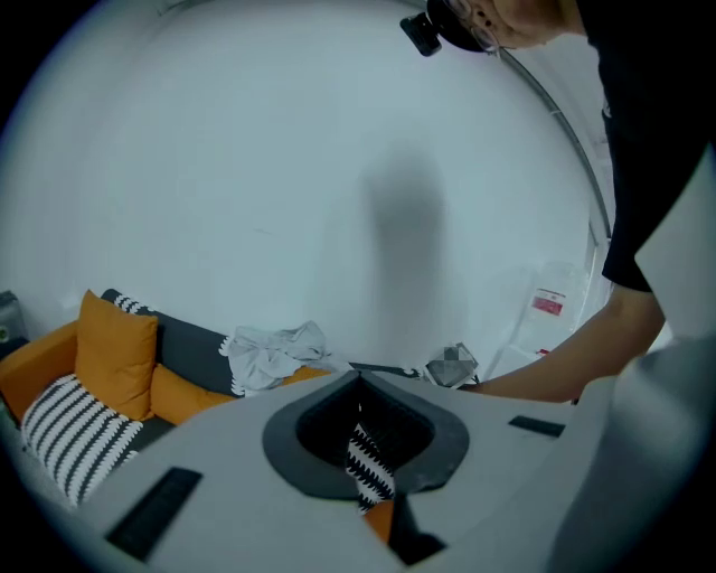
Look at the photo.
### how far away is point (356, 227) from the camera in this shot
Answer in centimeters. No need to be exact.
Approximately 49 centimetres.

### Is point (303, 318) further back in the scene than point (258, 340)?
Yes.

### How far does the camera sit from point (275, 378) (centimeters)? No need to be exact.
Approximately 39 centimetres.

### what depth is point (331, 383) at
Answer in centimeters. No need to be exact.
Approximately 9 centimetres.

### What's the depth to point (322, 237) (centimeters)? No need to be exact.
Approximately 48 centimetres.

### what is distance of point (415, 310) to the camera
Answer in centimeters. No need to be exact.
Approximately 59 centimetres.

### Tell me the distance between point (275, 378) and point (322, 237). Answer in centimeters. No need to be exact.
Approximately 42 centimetres.

